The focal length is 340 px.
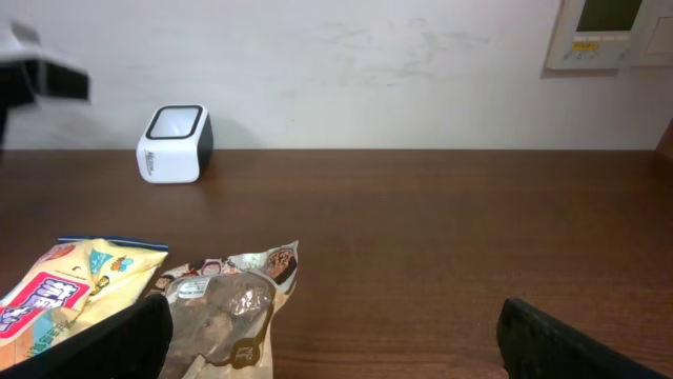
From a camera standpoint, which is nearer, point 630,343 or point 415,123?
point 630,343

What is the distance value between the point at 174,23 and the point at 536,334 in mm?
627

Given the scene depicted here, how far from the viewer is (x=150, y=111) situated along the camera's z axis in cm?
61.2

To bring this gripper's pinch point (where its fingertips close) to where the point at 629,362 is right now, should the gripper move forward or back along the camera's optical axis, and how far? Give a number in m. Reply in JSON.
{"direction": "back", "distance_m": 0.034}

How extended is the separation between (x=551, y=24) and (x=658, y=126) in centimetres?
29.0

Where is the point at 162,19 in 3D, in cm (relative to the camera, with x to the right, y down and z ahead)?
(-27.2, -26.8, 53.8)

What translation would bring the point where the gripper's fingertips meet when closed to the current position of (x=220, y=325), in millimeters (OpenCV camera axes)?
(-85, 68, 160)

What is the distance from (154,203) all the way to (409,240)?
1.149 feet

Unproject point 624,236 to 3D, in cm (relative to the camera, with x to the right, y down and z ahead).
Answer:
(34.4, 5.7, 40.0)

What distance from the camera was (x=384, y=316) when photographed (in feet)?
0.993

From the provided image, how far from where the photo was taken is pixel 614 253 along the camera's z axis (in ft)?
1.225

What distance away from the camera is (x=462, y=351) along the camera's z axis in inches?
10.69

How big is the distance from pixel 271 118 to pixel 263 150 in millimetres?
62

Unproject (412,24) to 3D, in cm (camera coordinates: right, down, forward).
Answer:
(12.4, -25.6, 53.3)

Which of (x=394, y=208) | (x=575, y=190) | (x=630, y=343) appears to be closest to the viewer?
(x=630, y=343)

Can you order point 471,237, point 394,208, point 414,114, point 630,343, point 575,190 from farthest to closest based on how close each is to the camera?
point 414,114 → point 575,190 → point 394,208 → point 471,237 → point 630,343

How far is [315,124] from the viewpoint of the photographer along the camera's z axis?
61.9 cm

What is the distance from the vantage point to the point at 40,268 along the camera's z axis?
300 millimetres

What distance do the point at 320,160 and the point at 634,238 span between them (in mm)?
437

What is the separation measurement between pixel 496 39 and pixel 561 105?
0.563 feet

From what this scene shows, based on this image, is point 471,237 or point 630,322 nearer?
point 630,322

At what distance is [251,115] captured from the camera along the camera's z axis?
612 millimetres

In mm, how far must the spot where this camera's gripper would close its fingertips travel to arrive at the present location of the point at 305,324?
220

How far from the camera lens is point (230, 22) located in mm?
538

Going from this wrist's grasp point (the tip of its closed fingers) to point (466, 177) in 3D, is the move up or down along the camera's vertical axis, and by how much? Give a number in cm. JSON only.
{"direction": "up", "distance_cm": 5.2}

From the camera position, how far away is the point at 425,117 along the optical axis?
0.606m

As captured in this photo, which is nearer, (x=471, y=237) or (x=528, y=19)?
(x=471, y=237)
